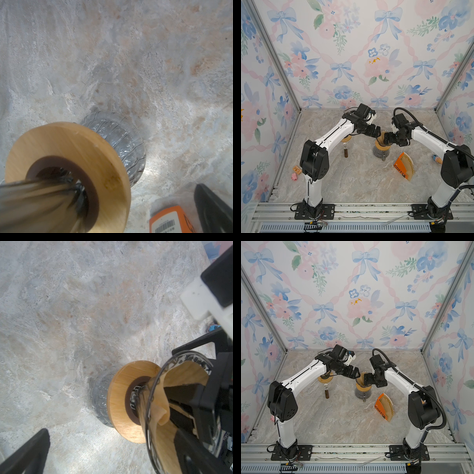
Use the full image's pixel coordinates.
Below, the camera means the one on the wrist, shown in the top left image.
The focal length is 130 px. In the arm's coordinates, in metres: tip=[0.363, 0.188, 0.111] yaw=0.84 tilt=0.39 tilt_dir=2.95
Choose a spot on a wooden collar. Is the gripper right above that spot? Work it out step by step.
Wooden collar: at (66, 145)
Spot straight below the gripper: (132, 191)
Offset right in the image: about -0.041 m
Offset up in the image: about 0.033 m
Image right, in the arm's axes = (cos(yaw), sin(yaw)) = (cos(0.84), sin(0.84)) = (0.667, 0.745)
Image up, in the arm's axes = (-sin(yaw), cos(yaw)) = (-0.745, 0.667)
Move = offset right * image right + offset up * image up = -0.041 * (0.667, 0.745) + 0.033 * (-0.745, 0.667) = (-0.052, -0.009) m
Goal = tip + move = (0.363, 0.188) + (-0.052, -0.009) = (0.311, 0.179) m
Distance to move = sqrt((-0.052)^2 + (-0.009)^2) = 0.053 m
Lined up (within 0.02 m)? 0.053 >= 0.02, so no
